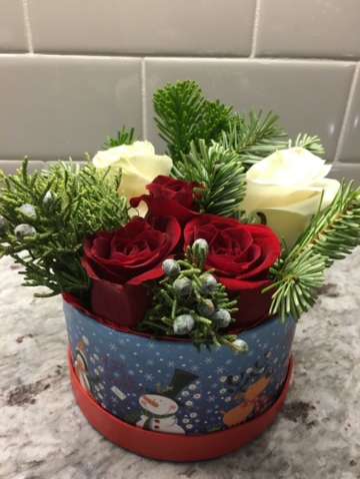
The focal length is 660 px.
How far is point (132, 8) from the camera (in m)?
0.57
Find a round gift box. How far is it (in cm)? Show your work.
Pixel: (178, 385)
Opposite edges: (72, 379), (284, 391)
Size in the image = sqrt((284 - 72)**2 + (391 - 379)**2) = 212 px
Physical size ~ 13.1 cm
Distance from the camera = focal length * physical size / size in the image = 660 * 13.1 / 212 = 40.8 cm
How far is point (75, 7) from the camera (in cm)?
56.6
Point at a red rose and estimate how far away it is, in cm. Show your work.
Pixel: (238, 260)
Opposite edges: (214, 215), (265, 313)
Size in the image = sqrt((265 - 214)**2 + (313 - 215)**2) = 110 px
Physical size ~ 6.2 cm
Distance from the camera = focal length * physical size / size in the image = 660 * 6.2 / 110 = 37.2 cm
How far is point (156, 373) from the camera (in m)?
0.39
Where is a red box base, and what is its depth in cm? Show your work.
Pixel: (174, 441)
Opposite edges: (88, 421), (260, 433)
Size in the image = sqrt((260 - 88)**2 + (433 - 421)**2) = 172 px
Physical size ~ 11.2 cm
Distance from the camera = focal length * physical size / size in the image = 660 * 11.2 / 172 = 43.0 cm
